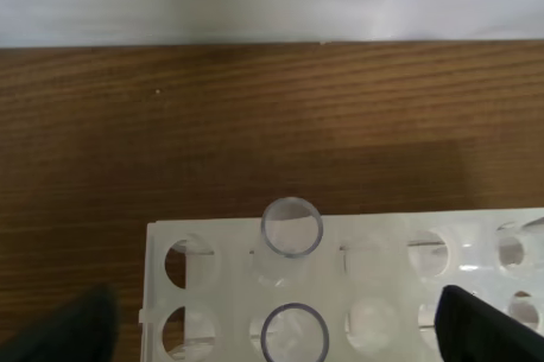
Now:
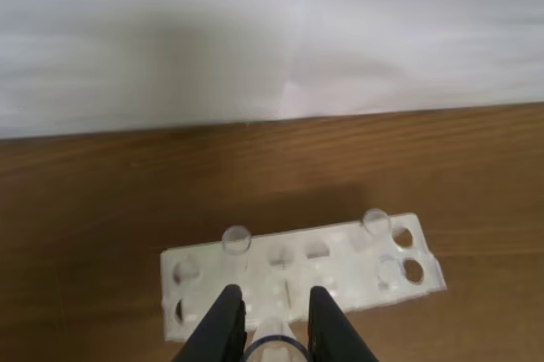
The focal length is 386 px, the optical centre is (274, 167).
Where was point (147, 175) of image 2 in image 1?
[175, 109]
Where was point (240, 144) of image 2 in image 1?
[309, 72]
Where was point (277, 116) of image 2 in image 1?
[366, 36]
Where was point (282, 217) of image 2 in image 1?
[368, 183]
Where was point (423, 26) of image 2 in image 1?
out of view
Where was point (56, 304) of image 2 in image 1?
[38, 287]
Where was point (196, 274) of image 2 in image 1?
[253, 283]
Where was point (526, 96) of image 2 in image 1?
out of view
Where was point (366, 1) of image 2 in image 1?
out of view
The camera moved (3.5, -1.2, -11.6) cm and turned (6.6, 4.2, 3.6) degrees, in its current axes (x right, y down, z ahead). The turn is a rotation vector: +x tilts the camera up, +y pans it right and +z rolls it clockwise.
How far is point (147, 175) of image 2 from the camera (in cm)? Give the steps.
Match in image 1: (175, 109)
Lens distortion: small
With the camera's turn undone = (175, 109) rotated by (-6.6, -4.2, -3.6) degrees = (143, 160)
Parallax in y = 160 - 175 = -15 px
Pixels from centre = 160 - 167 = -7 px
Depth = (focal length · move down - pixels from centre · move ahead) / parallax = (386 · (-1.2) - (-7) · (-11.6)) / (-15) = (-463.2 - 81.2) / (-15) = -544.4 / (-15) = 36.3 cm
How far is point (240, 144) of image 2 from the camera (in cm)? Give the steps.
Match in image 1: (309, 72)
Lens distortion: small
With the camera's turn undone = (309, 72) rotated by (-6.6, -4.2, -3.6) degrees = (276, 117)
Parallax in x = 276 - 240 = 36 px
Pixels from centre = 276 - 274 = 2 px
Depth = (focal length · move right - pixels from centre · move ahead) / parallax = (386 · 3.5 - 2 · (-11.6)) / 36 = (1351 - (-23.2)) / 36 = 1374.2 / 36 = 38.2 cm
